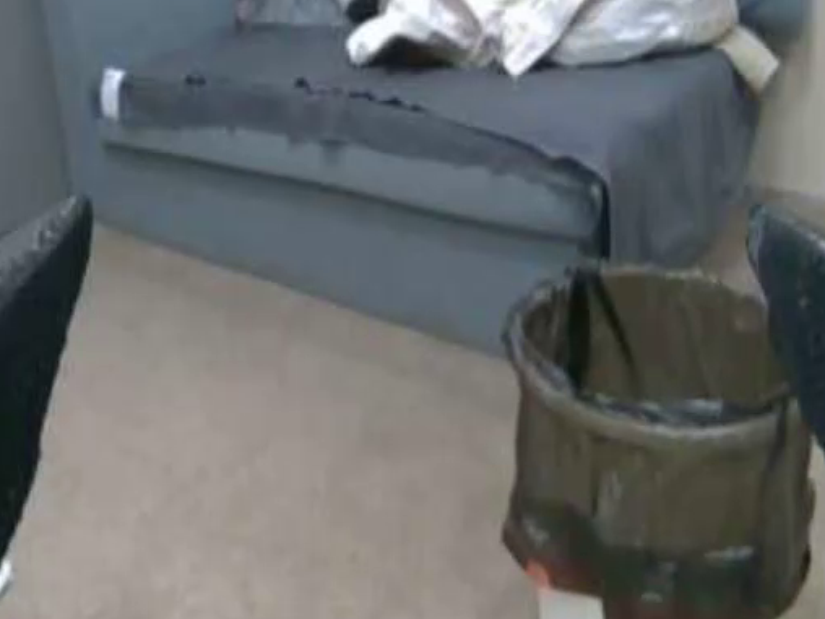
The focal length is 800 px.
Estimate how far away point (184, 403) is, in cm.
122.4
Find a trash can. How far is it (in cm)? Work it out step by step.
Pixel: (656, 523)
Edge pixels: (509, 505), (812, 505)
Apparent size = 812 - 509 = 303 px
Physical size: about 22.9 cm
Distance from the camera = focal length * physical size / apparent size = 800 * 22.9 / 303 = 60.5 cm
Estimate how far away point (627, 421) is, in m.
0.573
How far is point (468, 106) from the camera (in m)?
1.208
